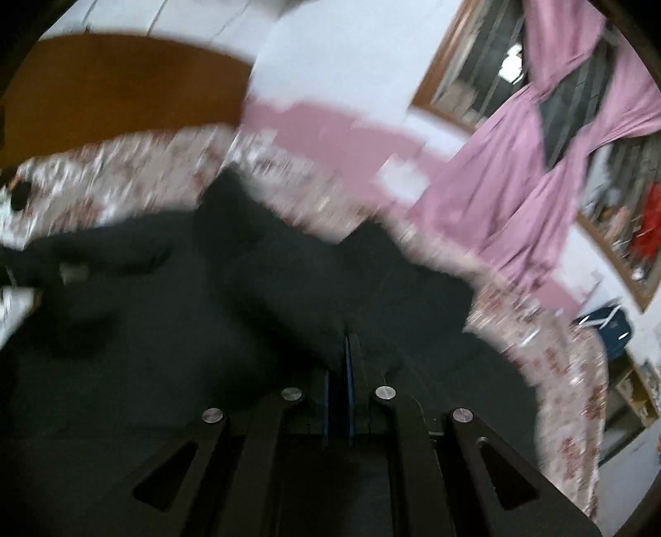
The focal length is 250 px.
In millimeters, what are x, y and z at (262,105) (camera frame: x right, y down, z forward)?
(-365, -903, 1053)

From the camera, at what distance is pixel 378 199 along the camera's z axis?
1.046 meters

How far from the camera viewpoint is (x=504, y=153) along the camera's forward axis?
0.716m

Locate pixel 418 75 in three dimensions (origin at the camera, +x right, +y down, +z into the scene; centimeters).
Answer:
(35.7, -84.9, 75.1)

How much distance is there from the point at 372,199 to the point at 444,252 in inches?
15.14

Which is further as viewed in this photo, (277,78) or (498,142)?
(277,78)

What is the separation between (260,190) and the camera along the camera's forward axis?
0.782m

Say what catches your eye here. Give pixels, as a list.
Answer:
- black jacket (173,330)
- floral bed (574,371)

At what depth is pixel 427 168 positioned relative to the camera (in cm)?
91.1

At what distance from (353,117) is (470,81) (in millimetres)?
571

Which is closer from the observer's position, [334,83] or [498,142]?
[498,142]

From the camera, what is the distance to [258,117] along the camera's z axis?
1.087 meters

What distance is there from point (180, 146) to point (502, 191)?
1.248m

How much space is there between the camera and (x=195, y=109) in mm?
806

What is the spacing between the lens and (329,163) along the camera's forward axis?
106.4cm

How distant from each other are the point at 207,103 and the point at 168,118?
0.722 feet

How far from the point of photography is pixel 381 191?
1.027 meters

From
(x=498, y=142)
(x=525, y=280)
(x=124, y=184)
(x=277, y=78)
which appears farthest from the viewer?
(x=277, y=78)
